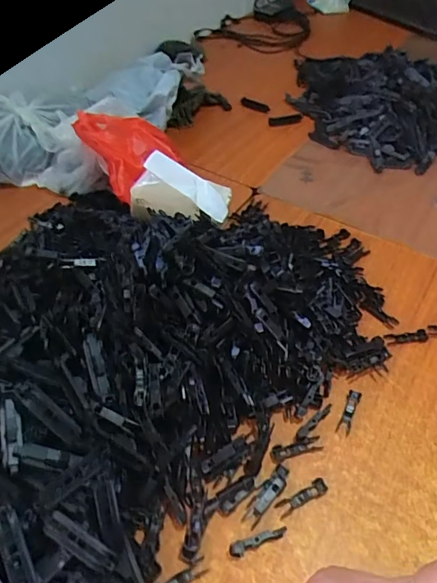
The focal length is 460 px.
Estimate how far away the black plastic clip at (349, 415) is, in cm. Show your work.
Endpoints: (360, 392), (345, 435)
True size: about 5.1 cm
Size in the image = sqrt((360 - 345)^2 + (435 - 392)^2) = 46 px
Depth = focal length * true size / size in the image = 460 * 5.1 / 46 = 51.0 cm
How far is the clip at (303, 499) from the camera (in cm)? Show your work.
Endpoints: (275, 508), (323, 479)
True size: about 5.6 cm
Size in the image = sqrt((323 - 275)^2 + (508 - 479)^2) = 56 px
Depth = focal length * true size / size in the image = 460 * 5.6 / 56 = 46.0 cm
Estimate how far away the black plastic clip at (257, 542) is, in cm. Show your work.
Endpoints: (229, 554), (286, 527)
True size: about 5.9 cm
Size in the image = sqrt((286 - 229)^2 + (554 - 527)^2) = 63 px
Depth = focal length * true size / size in the image = 460 * 5.9 / 63 = 43.1 cm
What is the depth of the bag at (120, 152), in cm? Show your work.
Endpoints: (76, 118), (130, 201)
True size: about 16.1 cm
Size in the image = sqrt((130 - 76)^2 + (201 - 118)^2) = 99 px
Depth = focal length * true size / size in the image = 460 * 16.1 / 99 = 74.8 cm
